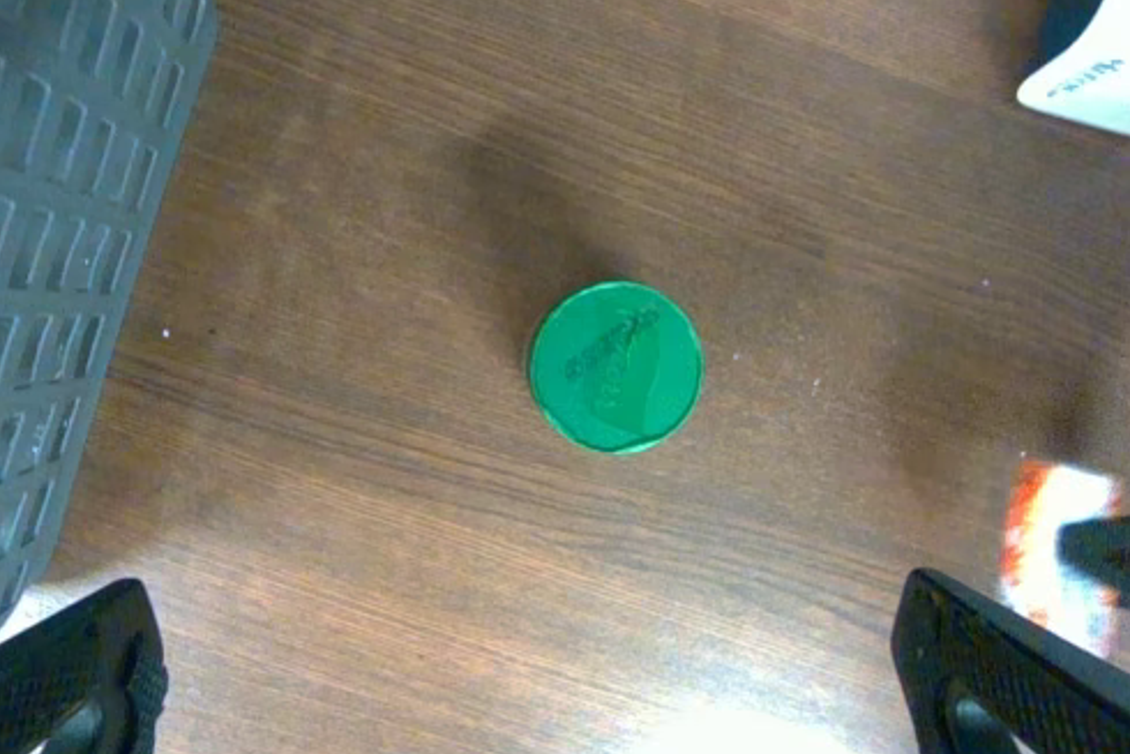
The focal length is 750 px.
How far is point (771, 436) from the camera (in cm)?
37.1
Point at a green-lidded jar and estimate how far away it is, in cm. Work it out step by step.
Location: (614, 363)
Opposite edges: (556, 427), (677, 307)
Span in pixels = √((677 - 556)² + (427 - 307)²) = 170 px
Real span ≈ 6.5 cm
Depth = focal length × real span / span in pixels = 750 × 6.5 / 170 = 28.7 cm
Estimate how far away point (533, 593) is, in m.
0.367
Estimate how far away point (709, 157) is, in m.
0.369
